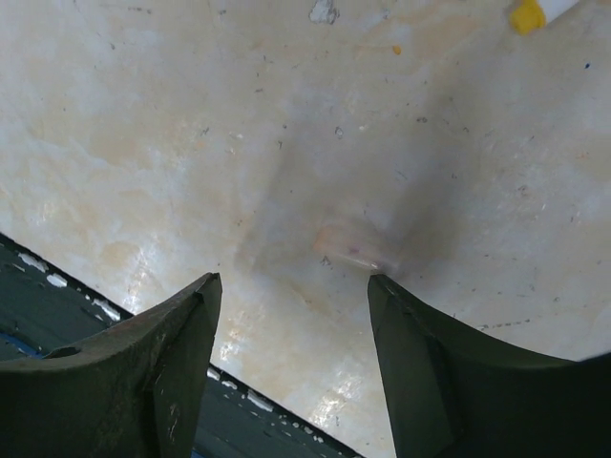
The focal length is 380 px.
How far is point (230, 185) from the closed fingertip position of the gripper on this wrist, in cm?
4.7

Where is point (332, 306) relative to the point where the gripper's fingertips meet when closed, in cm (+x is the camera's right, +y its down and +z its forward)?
(1.5, 1.2, 1.2)

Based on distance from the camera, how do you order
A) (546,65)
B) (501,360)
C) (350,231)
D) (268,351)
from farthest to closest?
(268,351) → (350,231) → (546,65) → (501,360)

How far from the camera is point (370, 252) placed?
0.484 feet

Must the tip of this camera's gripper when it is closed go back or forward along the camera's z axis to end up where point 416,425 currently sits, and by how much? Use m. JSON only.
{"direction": "back", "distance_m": 0.058}

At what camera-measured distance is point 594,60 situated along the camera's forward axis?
0.355ft

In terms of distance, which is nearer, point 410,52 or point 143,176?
point 410,52

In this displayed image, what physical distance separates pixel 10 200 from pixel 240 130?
13.3cm

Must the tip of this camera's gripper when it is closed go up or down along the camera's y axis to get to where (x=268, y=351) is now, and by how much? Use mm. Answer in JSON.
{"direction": "down", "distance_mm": 37}

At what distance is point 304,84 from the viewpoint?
131 mm

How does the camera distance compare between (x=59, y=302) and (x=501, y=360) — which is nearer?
(x=501, y=360)

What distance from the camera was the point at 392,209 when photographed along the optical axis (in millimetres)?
139

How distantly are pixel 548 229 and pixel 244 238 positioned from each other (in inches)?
4.50

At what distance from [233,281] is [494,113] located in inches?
4.80

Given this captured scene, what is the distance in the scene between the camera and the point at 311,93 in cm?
13.2

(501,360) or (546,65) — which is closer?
(501,360)

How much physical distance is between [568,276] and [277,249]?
10.9 cm

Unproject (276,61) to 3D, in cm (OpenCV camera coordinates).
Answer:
(-1.0, -6.0, 13.1)

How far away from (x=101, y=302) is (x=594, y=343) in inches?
8.77

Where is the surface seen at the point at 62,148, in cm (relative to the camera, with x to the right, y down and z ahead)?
(-11.0, -3.8, 16.7)

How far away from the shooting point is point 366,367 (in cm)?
16.8

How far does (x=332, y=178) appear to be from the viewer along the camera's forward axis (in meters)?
0.14

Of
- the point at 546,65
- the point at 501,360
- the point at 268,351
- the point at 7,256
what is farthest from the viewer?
the point at 7,256

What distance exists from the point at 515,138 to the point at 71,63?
17.1 cm

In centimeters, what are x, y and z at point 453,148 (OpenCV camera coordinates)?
(5.0, -2.8, 12.6)

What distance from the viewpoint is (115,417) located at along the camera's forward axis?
6.5cm

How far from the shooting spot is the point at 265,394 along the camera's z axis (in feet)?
0.62
